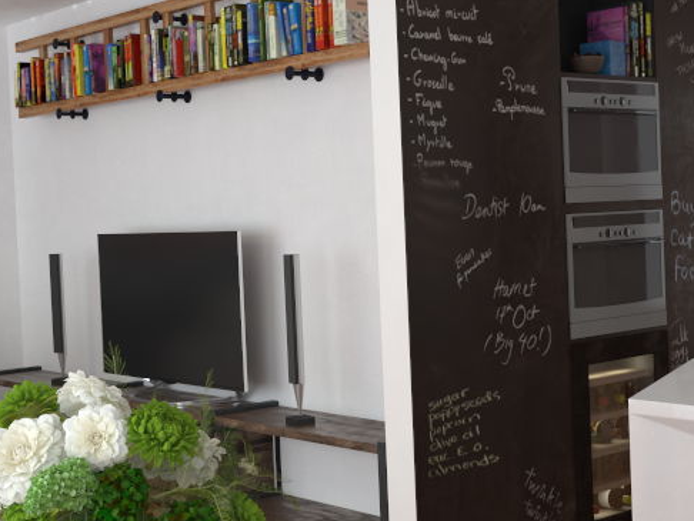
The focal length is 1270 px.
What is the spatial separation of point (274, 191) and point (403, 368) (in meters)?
1.62

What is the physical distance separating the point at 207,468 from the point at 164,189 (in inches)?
193

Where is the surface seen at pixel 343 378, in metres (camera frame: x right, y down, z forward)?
(-0.01, 0.49, 5.29)

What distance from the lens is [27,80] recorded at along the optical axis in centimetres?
694

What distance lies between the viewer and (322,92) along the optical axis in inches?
208

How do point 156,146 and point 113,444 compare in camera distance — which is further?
point 156,146

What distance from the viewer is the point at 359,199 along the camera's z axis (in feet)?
16.9

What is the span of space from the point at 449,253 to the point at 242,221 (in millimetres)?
1734

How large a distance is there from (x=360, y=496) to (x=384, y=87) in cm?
188

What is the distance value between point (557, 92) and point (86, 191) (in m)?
3.15

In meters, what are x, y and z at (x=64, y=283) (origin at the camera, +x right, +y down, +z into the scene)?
(-1.57, 0.13, 7.12)

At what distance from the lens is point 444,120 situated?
13.9ft

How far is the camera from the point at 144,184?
641 cm

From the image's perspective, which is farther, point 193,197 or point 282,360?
point 193,197

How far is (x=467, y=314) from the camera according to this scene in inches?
170

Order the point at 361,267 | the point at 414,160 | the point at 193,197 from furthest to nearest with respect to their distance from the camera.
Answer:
the point at 193,197, the point at 361,267, the point at 414,160

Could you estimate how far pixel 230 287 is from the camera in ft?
18.2

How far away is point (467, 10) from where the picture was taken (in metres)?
4.31

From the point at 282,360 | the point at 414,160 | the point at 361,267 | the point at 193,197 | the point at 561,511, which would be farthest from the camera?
the point at 193,197

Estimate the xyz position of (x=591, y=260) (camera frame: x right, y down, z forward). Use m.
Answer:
(0.92, 0.00, 4.73)

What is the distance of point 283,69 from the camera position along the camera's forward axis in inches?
206

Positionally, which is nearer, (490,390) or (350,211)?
(490,390)

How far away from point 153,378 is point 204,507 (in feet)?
15.6
